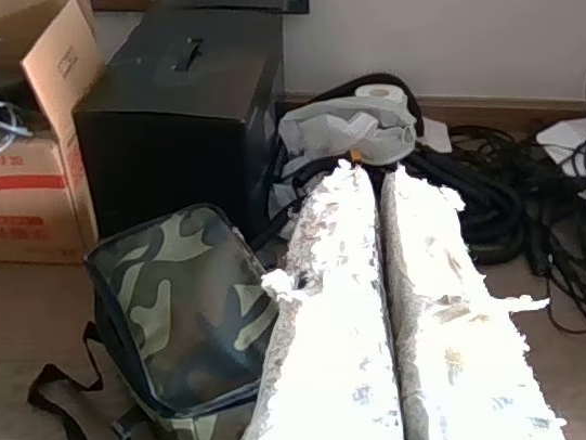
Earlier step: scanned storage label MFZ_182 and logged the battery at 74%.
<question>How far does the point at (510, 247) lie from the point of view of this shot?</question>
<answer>112.9cm</answer>
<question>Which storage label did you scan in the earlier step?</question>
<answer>MFZ_182</answer>
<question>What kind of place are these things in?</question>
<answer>They are on an indoor floor beside a pale wall.</answer>
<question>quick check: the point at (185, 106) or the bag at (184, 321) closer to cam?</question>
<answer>the bag at (184, 321)</answer>
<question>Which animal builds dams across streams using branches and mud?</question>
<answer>The beaver</answer>
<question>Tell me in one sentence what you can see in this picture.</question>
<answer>Two pale, rough-edged gripper fingers reach over a cluttered floor with a camouflage bag, boxes and a tangle of black cables by a wall.</answer>
